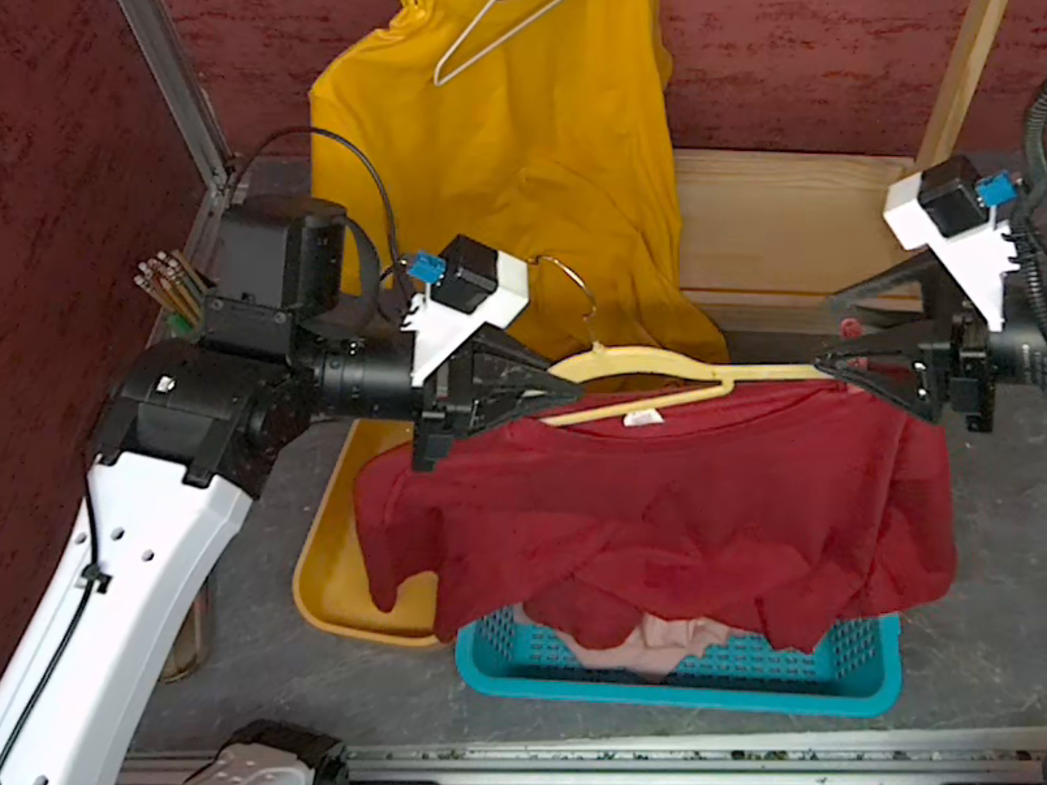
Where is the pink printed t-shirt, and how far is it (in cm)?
(658, 646), 80.8 cm
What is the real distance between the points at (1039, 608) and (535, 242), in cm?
61.8
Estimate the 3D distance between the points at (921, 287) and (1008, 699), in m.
0.478
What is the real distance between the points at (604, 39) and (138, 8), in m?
0.528
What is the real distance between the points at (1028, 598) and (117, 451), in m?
0.792
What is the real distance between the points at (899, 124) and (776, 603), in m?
0.658
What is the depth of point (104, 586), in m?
0.422
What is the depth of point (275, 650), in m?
0.849
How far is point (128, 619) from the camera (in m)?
0.418
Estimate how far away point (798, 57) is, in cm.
112.8
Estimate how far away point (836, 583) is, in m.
0.777
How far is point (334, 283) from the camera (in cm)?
54.3
